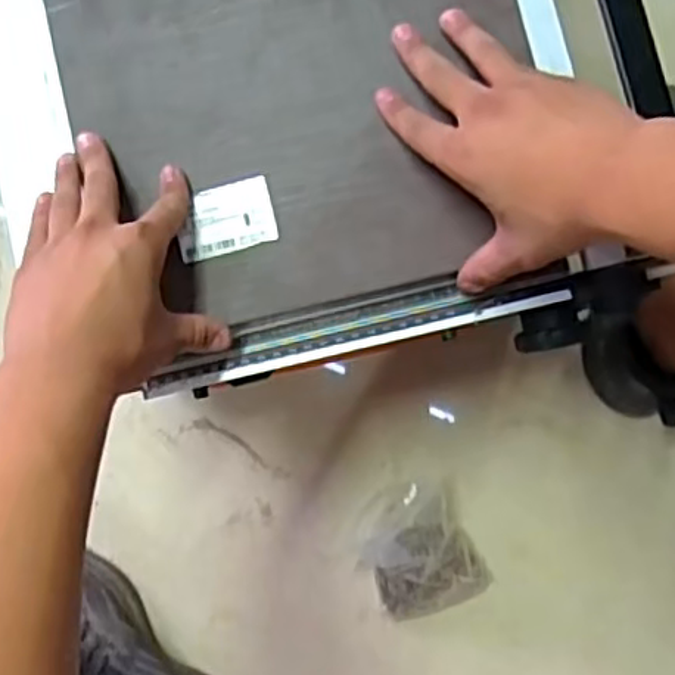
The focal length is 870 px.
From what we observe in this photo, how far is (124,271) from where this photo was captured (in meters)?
0.436

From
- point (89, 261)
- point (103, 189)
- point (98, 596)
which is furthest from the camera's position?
point (98, 596)

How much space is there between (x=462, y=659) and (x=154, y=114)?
581mm

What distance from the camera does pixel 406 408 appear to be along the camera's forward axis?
834 mm

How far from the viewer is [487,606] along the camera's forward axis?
0.838 meters

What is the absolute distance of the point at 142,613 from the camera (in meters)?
0.825

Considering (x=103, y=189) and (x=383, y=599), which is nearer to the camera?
(x=103, y=189)

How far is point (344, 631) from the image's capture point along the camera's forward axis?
0.835 metres

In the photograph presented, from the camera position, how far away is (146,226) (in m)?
0.452

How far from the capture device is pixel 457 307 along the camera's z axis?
21.18 inches

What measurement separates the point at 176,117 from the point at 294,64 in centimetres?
7.9

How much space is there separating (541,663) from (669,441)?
23.5 cm

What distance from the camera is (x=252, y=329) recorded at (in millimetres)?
534

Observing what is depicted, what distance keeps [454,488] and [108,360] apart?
0.492 m

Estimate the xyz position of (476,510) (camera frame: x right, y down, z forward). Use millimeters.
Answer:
(128, 160, 837)

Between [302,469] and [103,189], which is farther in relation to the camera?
[302,469]

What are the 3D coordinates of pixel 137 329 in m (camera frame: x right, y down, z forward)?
(-0.101, -0.004, 0.434)

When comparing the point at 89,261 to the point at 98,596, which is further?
the point at 98,596

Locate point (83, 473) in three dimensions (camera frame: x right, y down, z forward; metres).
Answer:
(-0.111, 0.059, 0.379)

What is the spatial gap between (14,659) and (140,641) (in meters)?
0.506

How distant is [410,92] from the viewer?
503 mm

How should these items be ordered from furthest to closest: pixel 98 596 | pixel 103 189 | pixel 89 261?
pixel 98 596
pixel 103 189
pixel 89 261

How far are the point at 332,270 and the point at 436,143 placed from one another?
0.101 meters
